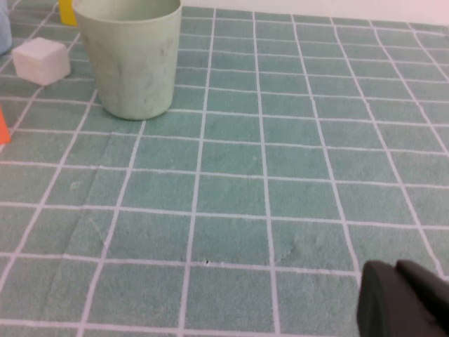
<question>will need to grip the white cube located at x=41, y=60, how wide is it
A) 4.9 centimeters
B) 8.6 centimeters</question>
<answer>A) 4.9 centimeters</answer>
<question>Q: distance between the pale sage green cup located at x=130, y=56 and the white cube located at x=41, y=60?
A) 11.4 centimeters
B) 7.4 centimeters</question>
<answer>A) 11.4 centimeters</answer>
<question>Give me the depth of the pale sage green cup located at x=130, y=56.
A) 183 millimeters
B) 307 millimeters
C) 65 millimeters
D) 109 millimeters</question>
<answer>B) 307 millimeters</answer>
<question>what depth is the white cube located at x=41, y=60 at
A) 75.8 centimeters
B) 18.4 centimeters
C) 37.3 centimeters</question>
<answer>C) 37.3 centimeters</answer>
